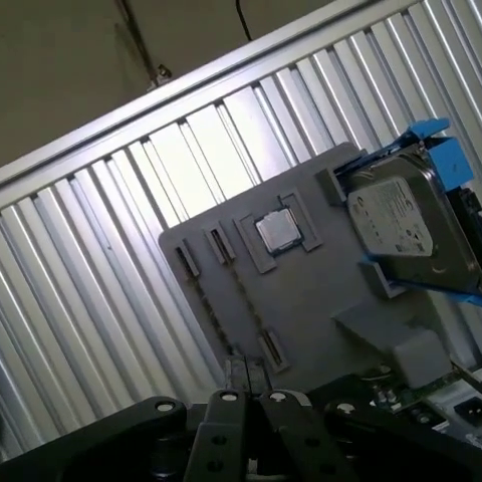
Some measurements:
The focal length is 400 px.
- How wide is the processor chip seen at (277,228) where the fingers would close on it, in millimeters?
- 34 mm
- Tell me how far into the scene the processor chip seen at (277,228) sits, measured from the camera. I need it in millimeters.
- 360 mm
